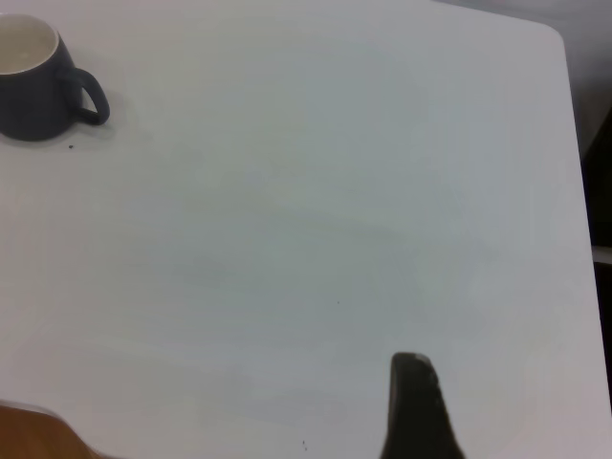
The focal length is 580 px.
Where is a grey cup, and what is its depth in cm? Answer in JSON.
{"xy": [33, 80], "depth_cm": 50.4}
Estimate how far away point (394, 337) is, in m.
0.502
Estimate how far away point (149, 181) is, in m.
0.558
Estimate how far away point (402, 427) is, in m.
0.095
